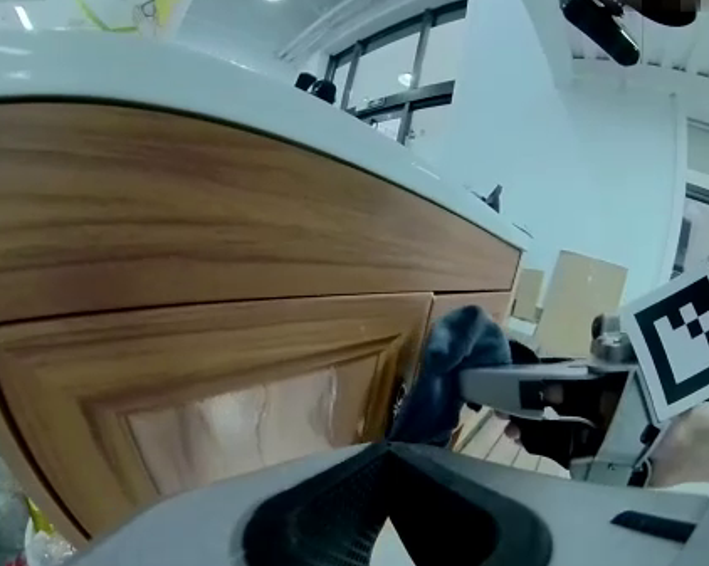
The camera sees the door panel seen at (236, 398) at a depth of 5 inches.
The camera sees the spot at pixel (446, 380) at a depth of 7 inches.
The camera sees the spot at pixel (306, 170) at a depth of 5 inches.
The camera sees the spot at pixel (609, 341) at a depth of 4 inches.
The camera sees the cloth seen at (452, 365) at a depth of 7 inches.
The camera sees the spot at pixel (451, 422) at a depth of 7 inches.
